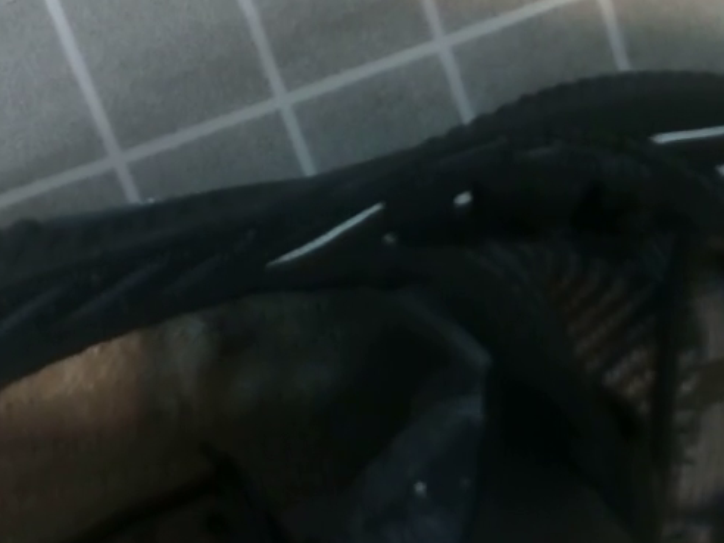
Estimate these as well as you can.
Please tell me the depth of the spot at pixel <430, 139> as seen from the camera. [inches]
=> 8 inches.
How far off is the spot at pixel <602, 11> from whoever took this picture (inches)?
=> 8 inches.
Guess how far the spot at pixel <346, 87> is from the lens. [inches]
=> 8 inches.
How much distance separates the camera from the spot at pixel <108, 187> (inches)?
=> 8 inches.
Can you tell how far the spot at pixel <411, 53> is from the camera (inches)?
=> 8 inches.
Find the depth of the spot at pixel <284, 0>. [inches]
=> 8 inches.
Depth to the spot at pixel <183, 96>, please. [inches]
=> 8 inches.
